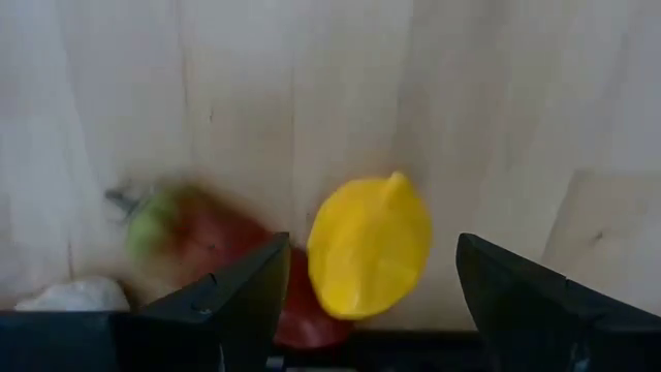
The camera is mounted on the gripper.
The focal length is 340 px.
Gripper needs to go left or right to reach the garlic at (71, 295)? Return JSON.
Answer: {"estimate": "left"}
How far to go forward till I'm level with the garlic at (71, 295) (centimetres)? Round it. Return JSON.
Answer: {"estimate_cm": 3}
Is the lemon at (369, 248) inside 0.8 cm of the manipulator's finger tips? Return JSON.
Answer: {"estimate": false}
